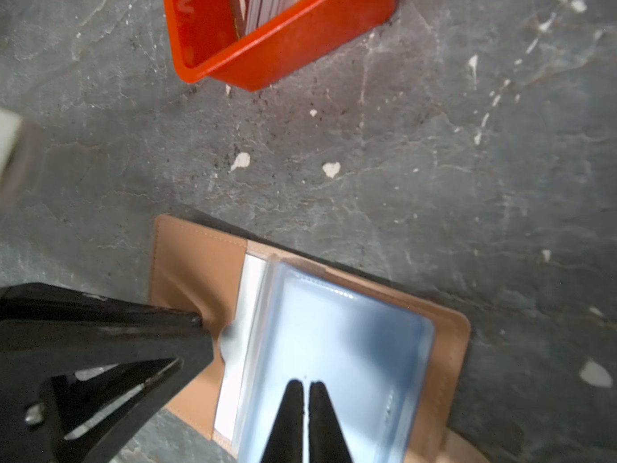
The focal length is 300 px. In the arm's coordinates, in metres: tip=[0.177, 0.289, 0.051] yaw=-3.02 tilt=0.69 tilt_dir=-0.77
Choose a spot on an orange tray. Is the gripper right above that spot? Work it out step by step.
Orange tray: at (353, 3)
Spot straight below the gripper: (341, 357)
Error right in the image ≈ 0.013 m
Error up in the image ≈ 0.124 m
Image right, in the arm's axes = (cos(yaw), sin(yaw)) = (cos(-3.02), sin(-3.02)) = (-0.993, -0.121)
Image up, in the arm's axes = (-sin(yaw), cos(yaw)) = (0.121, -0.993)
Move = error right × image right + error up × image up = 0.013 × (-0.993, -0.121) + 0.124 × (0.121, -0.993) = (0.002, -0.125) m
New position = tip + move = (0.177, 0.289) + (0.002, -0.125) = (0.179, 0.164) m
Distance to move = √(0.002² + (-0.125)²) = 0.125 m
Lined up (within 0.02 m)? 0.125 ≥ 0.02, so no
